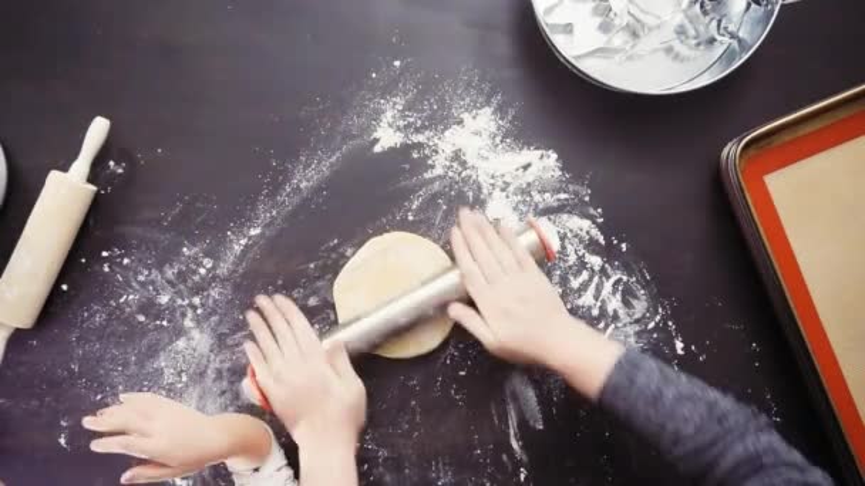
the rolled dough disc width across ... 13.7 cm
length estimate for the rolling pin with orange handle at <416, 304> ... 38.1 cm
